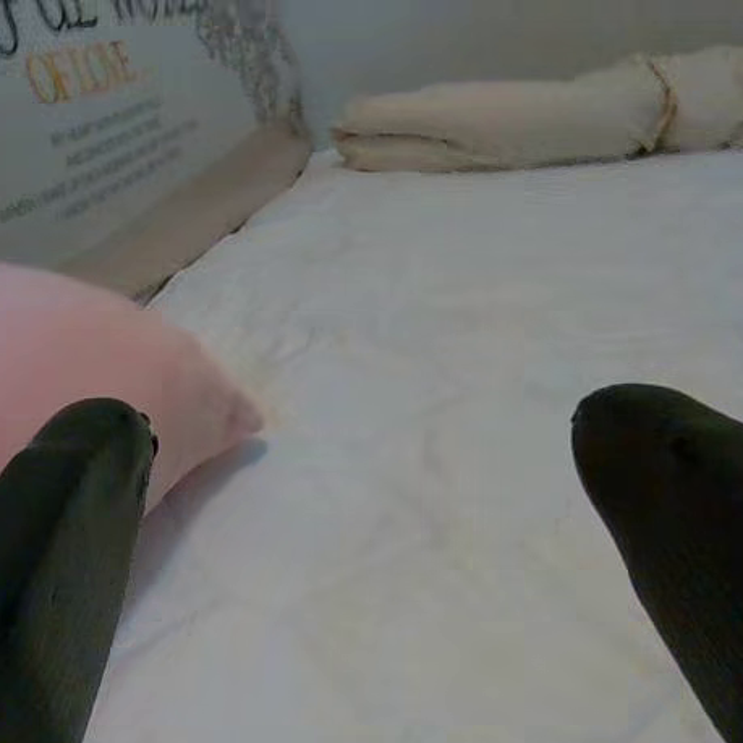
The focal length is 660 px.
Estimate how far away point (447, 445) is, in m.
0.408
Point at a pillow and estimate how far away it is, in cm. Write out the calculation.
Location: (606, 114)
Edge pixels: (339, 148), (669, 102)
Size in pixels = sqrt((669 - 339)**2 + (148 - 102)**2) = 333 px
Actual size ~ 50.1 cm
Distance = focal length * actual size / size in pixels = 660 * 50.1 / 333 = 99.3 cm
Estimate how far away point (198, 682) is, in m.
0.277
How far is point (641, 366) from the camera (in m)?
0.469
